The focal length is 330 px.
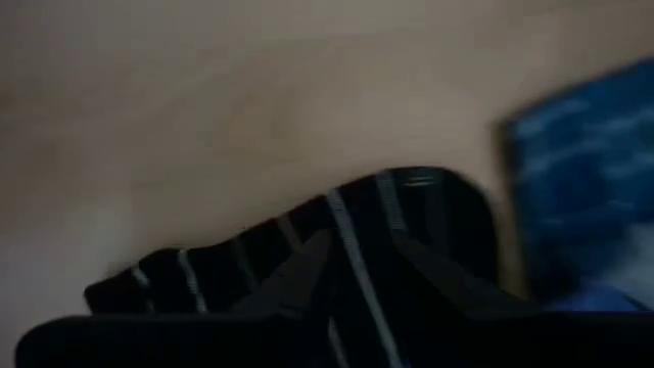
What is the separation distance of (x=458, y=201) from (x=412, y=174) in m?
0.026

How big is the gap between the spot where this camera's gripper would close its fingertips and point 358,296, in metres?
0.040

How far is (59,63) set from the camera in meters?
0.108

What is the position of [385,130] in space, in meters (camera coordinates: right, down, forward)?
(0.023, -0.023, 0.137)

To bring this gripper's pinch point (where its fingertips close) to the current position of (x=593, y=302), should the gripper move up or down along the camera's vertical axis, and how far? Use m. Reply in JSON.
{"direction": "down", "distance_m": 0.030}

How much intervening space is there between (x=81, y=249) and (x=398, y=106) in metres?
0.131

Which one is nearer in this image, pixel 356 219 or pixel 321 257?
pixel 321 257

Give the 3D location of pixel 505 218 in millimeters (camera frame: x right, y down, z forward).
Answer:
(82, 14, 153)

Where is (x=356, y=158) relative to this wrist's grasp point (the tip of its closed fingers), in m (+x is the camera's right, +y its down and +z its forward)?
(0.001, -0.031, 0.026)

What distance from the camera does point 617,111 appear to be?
0.150 metres

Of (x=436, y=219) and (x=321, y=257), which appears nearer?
(x=321, y=257)

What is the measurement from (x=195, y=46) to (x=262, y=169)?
0.161 feet

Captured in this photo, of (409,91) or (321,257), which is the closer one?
(321,257)

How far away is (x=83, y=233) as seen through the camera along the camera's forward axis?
11.7 cm

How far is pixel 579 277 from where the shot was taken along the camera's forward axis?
146mm

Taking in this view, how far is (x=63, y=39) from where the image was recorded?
0.107 m

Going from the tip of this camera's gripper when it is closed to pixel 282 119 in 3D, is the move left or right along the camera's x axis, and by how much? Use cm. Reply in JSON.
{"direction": "left", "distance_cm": 2.8}

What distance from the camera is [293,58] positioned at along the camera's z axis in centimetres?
12.4

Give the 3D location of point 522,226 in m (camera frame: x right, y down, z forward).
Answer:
(0.090, 0.018, 0.153)

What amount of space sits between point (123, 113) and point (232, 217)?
52 mm

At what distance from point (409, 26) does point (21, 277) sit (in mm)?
171

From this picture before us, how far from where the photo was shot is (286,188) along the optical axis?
13.1cm

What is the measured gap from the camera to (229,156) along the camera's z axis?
0.408 ft

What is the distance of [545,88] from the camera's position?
150 millimetres

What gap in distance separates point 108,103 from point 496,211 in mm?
163
